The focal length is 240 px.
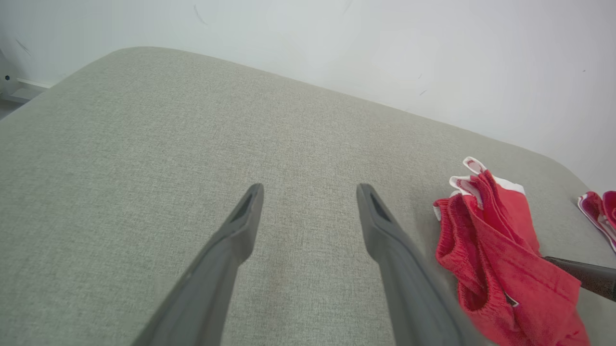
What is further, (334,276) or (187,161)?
(187,161)

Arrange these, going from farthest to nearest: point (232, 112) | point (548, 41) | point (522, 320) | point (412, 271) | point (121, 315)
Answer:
point (548, 41), point (232, 112), point (522, 320), point (121, 315), point (412, 271)

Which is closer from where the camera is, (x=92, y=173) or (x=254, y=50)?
(x=92, y=173)

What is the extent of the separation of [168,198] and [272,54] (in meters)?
0.455

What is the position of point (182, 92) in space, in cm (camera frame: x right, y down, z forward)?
(-15.9, -9.4, 29.6)

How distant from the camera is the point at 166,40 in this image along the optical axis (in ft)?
1.728

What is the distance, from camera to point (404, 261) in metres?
0.066

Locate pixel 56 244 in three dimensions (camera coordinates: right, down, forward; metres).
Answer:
(-0.173, 0.055, 0.151)

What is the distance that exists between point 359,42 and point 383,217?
0.540 metres

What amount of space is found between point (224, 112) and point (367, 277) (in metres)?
0.238

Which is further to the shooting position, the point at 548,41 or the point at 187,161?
the point at 548,41

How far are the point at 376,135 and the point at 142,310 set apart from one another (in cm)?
31.5

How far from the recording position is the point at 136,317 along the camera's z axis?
140 millimetres

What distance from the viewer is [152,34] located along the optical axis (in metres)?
0.517

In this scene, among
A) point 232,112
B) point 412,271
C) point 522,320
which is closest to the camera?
point 412,271

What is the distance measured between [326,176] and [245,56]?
1.424ft

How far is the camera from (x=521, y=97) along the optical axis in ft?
1.960

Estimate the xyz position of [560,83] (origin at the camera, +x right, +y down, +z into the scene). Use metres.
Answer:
(0.665, -0.217, 0.567)

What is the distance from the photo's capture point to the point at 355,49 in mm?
533

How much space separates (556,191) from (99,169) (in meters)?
0.668

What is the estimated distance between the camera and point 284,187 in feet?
0.753

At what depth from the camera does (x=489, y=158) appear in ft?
1.305

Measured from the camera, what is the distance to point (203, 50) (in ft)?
1.768
